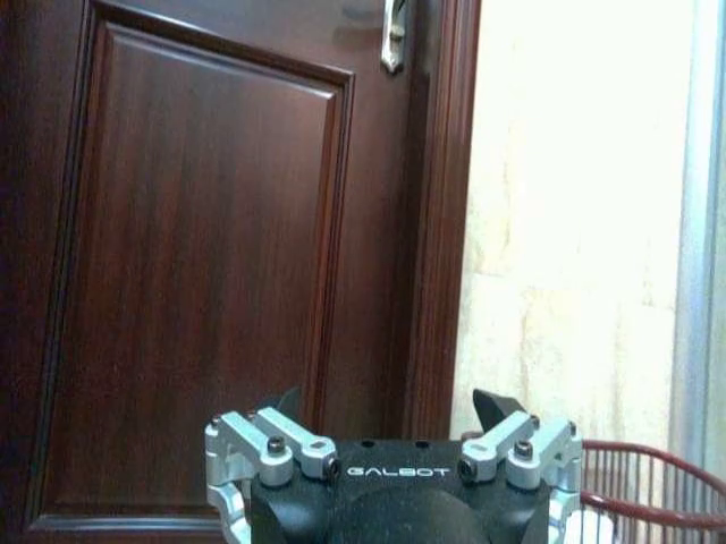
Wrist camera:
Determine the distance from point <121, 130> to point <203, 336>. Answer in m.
0.287 metres

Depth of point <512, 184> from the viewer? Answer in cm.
67.0 centimetres

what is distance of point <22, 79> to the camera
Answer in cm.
56.9 centimetres

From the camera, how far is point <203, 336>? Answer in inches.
24.8 inches

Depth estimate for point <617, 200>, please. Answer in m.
0.729 metres

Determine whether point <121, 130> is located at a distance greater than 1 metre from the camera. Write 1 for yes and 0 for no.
0

